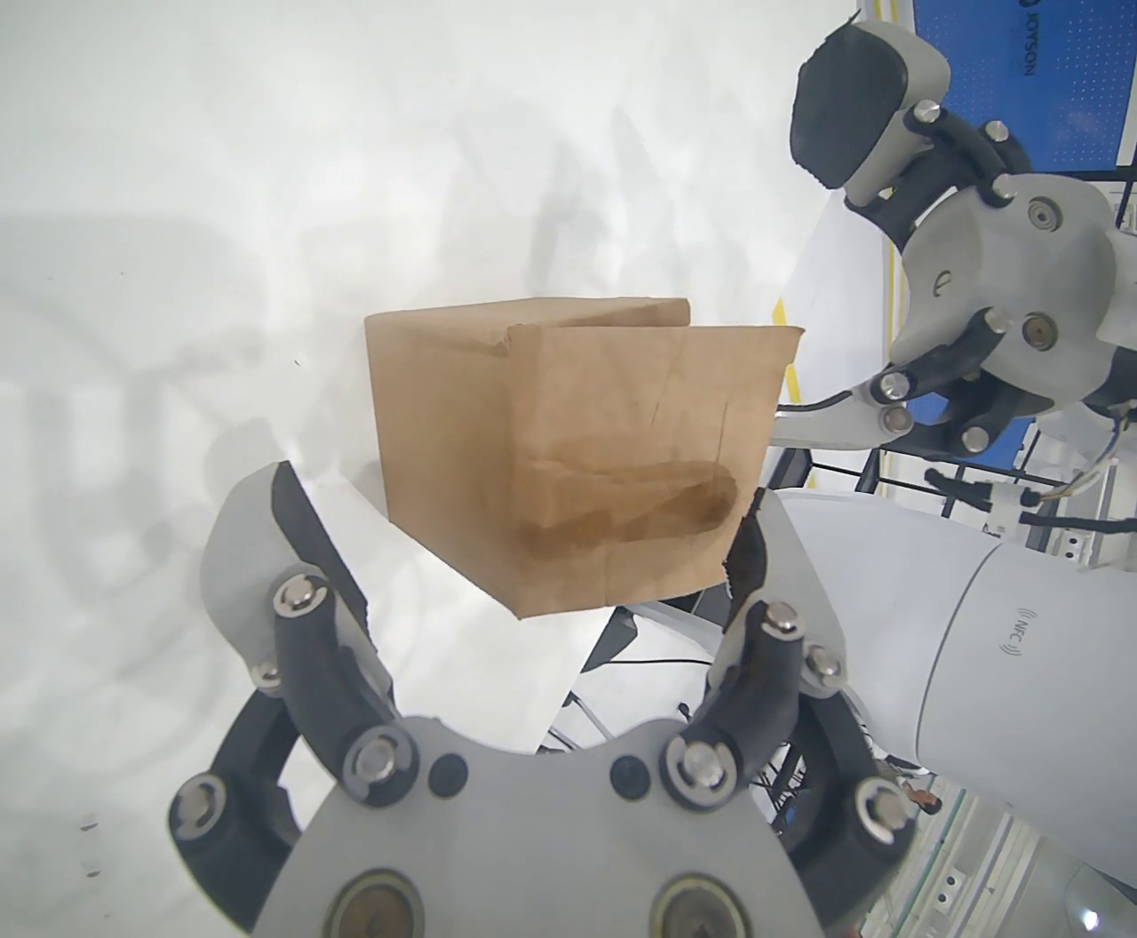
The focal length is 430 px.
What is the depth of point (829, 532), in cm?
42.1
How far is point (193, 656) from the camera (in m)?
0.134
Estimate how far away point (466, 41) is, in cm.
14.1
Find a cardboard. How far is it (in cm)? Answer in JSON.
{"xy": [578, 454], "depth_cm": 10.3}
